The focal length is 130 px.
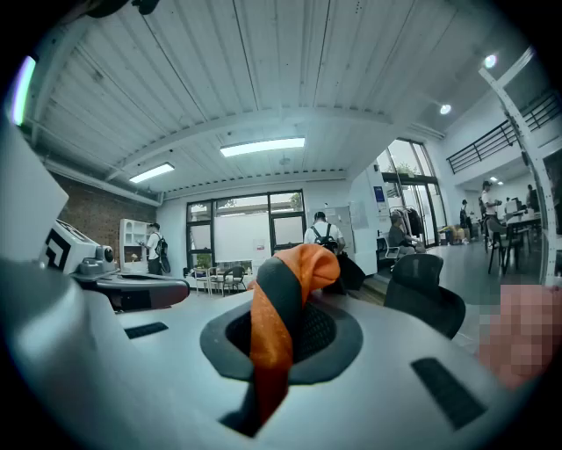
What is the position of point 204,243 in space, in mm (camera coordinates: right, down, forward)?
(-2453, 702, 3665)

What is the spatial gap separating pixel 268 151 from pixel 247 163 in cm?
60.8

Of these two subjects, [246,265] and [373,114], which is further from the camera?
[246,265]

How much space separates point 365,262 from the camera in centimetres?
262.9

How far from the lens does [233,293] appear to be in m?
2.964

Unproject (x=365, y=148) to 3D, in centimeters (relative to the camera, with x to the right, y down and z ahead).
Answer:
(167.8, -146.8, 229.7)

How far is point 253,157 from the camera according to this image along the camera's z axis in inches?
102.91

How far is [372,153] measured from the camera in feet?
7.216

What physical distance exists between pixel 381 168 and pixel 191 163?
5548 millimetres

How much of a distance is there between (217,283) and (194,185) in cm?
287.8

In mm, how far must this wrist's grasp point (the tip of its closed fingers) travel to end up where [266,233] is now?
3593

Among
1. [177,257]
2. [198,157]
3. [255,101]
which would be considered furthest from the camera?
[177,257]

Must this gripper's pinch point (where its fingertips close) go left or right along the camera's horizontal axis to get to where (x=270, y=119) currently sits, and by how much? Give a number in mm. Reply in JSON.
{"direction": "left", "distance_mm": 181}

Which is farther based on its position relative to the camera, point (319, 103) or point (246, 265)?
point (246, 265)

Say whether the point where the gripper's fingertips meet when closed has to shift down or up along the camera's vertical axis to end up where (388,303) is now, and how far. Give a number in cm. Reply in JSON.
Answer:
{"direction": "down", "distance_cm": 44.8}

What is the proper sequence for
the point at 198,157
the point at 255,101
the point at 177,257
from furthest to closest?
the point at 177,257 > the point at 198,157 > the point at 255,101

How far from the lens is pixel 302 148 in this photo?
2430 mm

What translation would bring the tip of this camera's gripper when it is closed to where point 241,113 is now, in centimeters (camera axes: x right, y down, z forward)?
(-59.5, -152.8, 139.7)

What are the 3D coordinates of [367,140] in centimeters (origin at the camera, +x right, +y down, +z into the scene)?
(161.3, -155.2, 210.0)

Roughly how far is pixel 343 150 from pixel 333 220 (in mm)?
1535

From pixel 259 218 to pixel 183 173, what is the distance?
2.328 meters

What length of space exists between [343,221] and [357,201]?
27.88 inches

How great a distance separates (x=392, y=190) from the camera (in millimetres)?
3721

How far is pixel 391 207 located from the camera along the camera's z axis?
10.881 feet

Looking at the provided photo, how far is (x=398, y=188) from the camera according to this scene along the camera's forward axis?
12.191 feet

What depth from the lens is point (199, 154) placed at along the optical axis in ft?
7.243

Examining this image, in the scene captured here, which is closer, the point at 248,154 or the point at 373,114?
the point at 373,114
